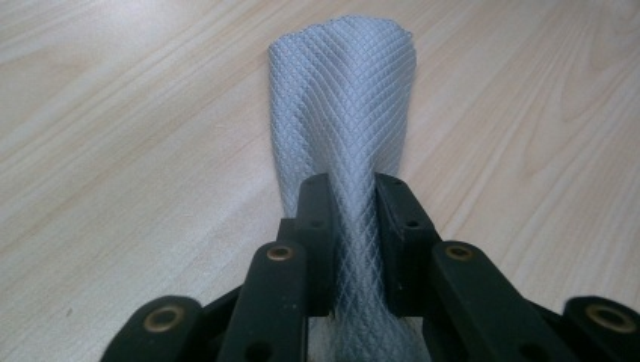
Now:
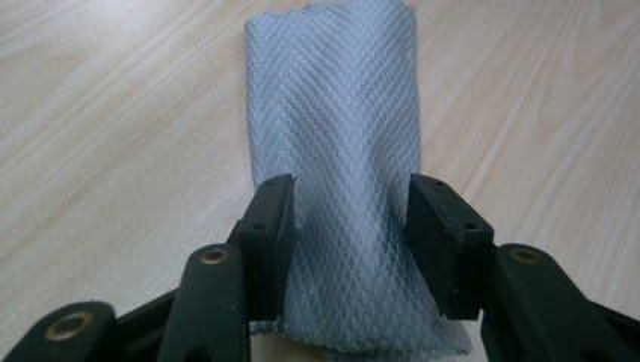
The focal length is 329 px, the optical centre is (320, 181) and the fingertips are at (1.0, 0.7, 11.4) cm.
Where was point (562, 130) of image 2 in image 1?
[545, 172]
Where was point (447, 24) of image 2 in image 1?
[442, 60]
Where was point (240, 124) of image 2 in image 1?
[234, 144]
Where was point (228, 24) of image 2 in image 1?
[230, 45]
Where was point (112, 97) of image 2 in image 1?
[110, 108]
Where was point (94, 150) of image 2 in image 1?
[87, 159]
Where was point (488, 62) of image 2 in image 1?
[479, 100]
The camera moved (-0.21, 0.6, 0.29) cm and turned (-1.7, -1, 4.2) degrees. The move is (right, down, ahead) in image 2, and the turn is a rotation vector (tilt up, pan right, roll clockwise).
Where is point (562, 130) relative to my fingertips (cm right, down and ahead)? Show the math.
Match in image 1: (545, 172)
Lens distortion: small
Corrected for the turn = (545, 172) rotated by (1.7, 1, -4.2) degrees = (552, 145)
Disparity in y = 145 - 130 = 15 px
Pixels from centre = 145 - 181 = -36 px
Depth = (focal length · move down - pixels from centre · move ahead) / disparity = (329 · 0.6 - (-36) · 0.29) / 15 = (197.4 - (-10.44)) / 15 = 207.84 / 15 = 13.9 cm
Right of the camera ≈ 10.4 cm
Down from the camera ≈ -2.2 cm
Offset = (right, down, depth) - fingertips = (10.4, -2.2, 13.9) - (1.0, 0.7, 11.4) = (9.4, -2.9, 2.5) cm
If I closed now, would that point be between the fingertips? no
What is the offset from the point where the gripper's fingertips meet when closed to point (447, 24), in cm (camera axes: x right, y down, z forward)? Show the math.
Match in image 1: (442, 60)
Lens distortion: small
Corrected for the turn = (442, 60) rotated by (1.7, 1, -4.2) degrees = (440, 39)
Disparity in y = 39 - 24 = 15 px
Pixels from centre = 39 - 181 = -142 px
Depth = (focal length · move down - pixels from centre · move ahead) / disparity = (329 · 0.6 - (-142) · 0.29) / 15 = (197.4 - (-41.18)) / 15 = 238.58 / 15 = 15.9 cm
Right of the camera = (x - centre x) · depth / focal length = (447 - 320) · 15.9 / 329 = 6.1 cm
Down from the camera = (y - centre y) · depth / focal length = (24 - 181) · 15.9 / 329 = -7.6 cm
Offset = (right, down, depth) - fingertips = (6.1, -7.6, 15.9) - (1.0, 0.7, 11.4) = (5.1, -8.3, 4.5) cm
If I closed now, would that point be between the fingertips? no
